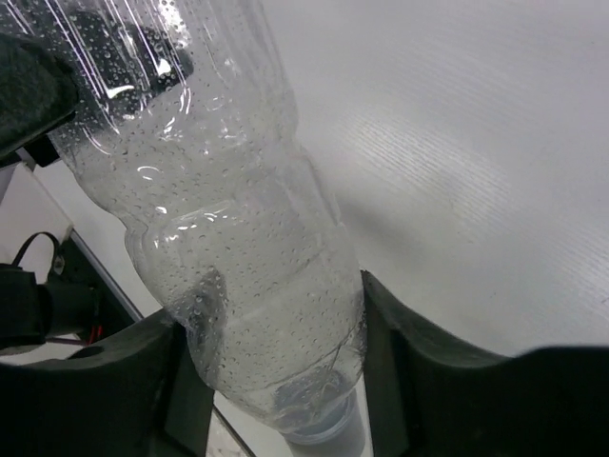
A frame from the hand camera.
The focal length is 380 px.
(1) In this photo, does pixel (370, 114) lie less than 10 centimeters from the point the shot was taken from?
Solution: nope
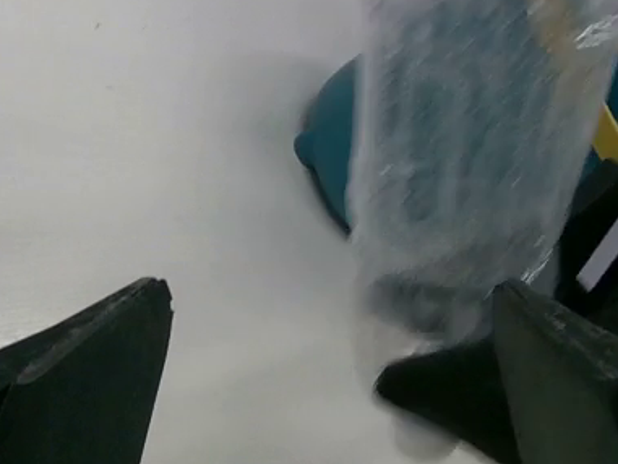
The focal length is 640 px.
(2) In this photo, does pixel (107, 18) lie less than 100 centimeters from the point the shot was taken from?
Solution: yep
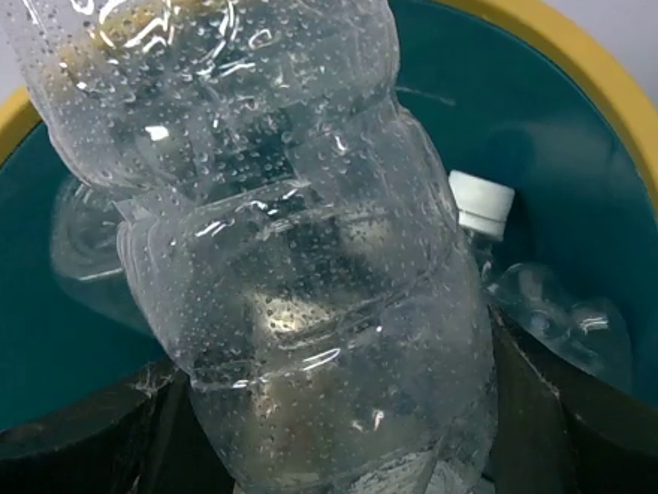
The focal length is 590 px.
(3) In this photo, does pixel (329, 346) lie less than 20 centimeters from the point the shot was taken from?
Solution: yep
